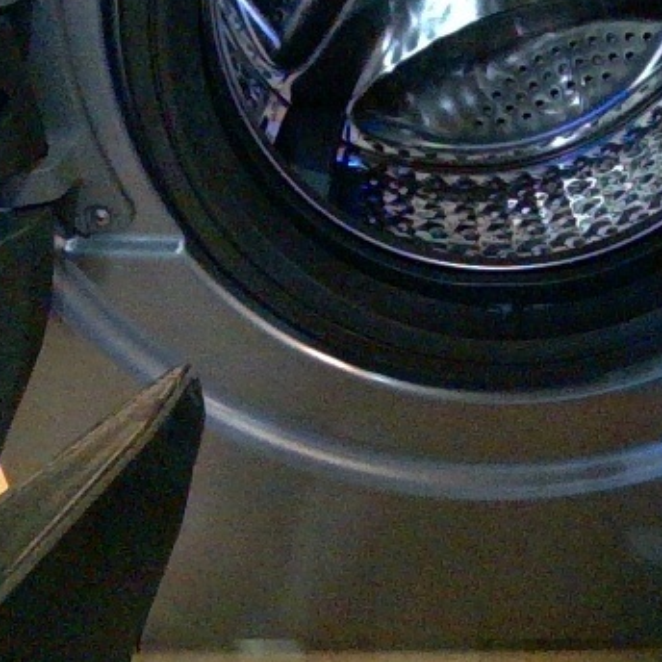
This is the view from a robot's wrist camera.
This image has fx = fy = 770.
Query: Robot, how far are your fingertips from the machine at 476,443?
Result: 14.5 inches.
